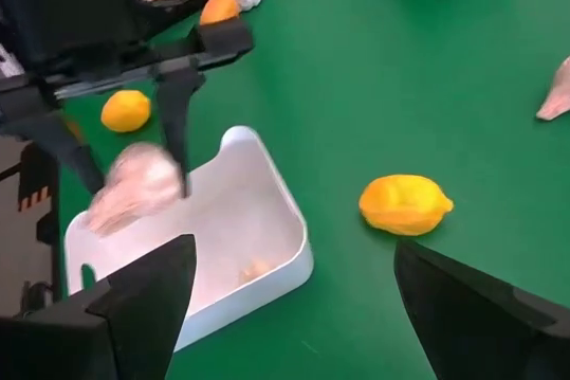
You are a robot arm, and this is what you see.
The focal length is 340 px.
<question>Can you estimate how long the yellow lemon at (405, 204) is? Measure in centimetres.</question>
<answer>I'd guess 7.1 cm.</answer>
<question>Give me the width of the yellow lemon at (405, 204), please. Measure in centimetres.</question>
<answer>Around 4.8 cm, I'd say.</answer>
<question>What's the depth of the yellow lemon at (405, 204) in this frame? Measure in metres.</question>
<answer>It's about 0.264 m away.</answer>
